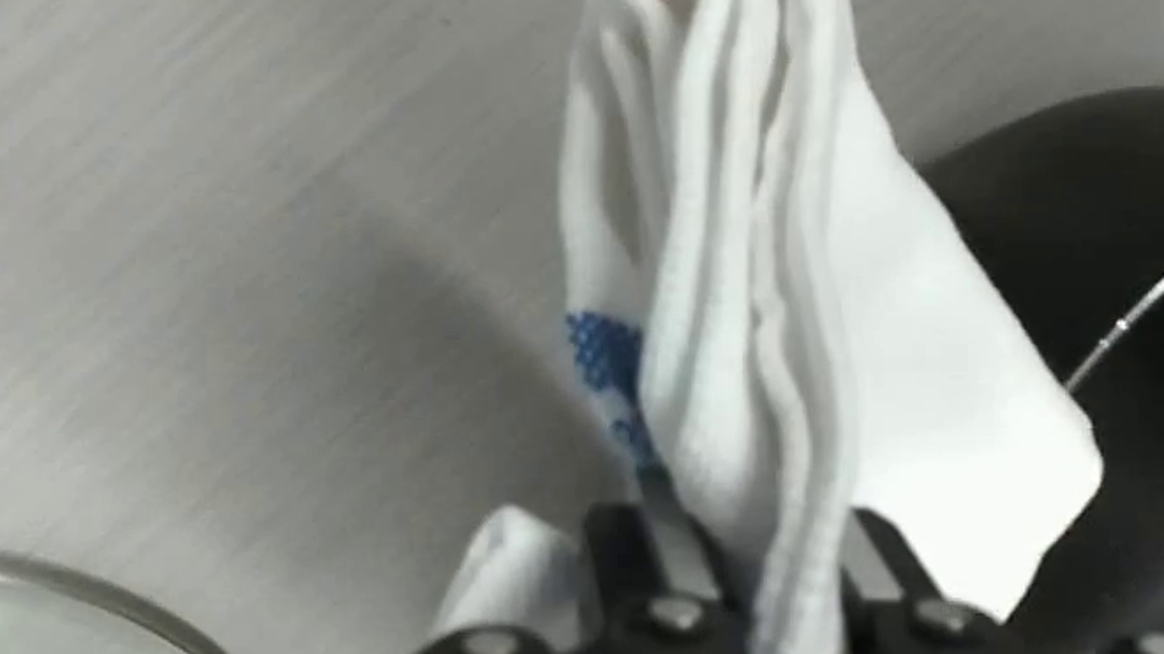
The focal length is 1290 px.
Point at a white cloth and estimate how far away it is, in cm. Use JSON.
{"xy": [806, 358], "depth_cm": 15.3}
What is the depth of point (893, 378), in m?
0.16
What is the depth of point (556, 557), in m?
0.15
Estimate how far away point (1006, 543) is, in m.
0.17
